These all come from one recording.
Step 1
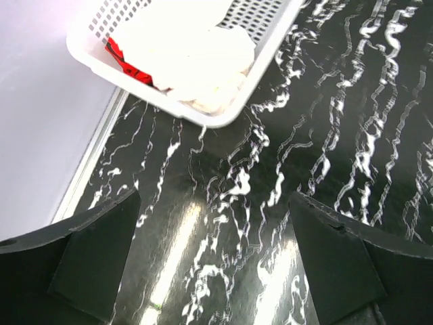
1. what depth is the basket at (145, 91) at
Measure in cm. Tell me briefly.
33.1 cm or so.
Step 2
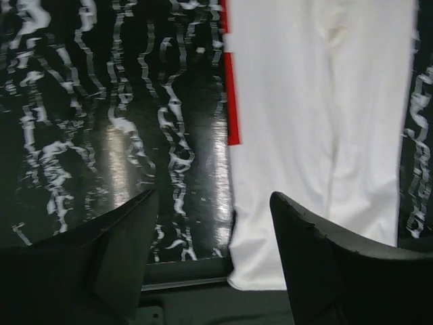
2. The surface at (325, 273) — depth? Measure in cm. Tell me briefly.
Roughly 7.7 cm from the viewpoint.
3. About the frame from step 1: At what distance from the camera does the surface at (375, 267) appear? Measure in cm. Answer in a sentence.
Its depth is about 7.0 cm.
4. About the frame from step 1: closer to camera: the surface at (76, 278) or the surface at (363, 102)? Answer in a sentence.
That's the surface at (76, 278).
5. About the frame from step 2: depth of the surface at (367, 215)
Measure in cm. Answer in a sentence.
It's about 35.8 cm away.
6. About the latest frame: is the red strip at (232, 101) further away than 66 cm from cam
no
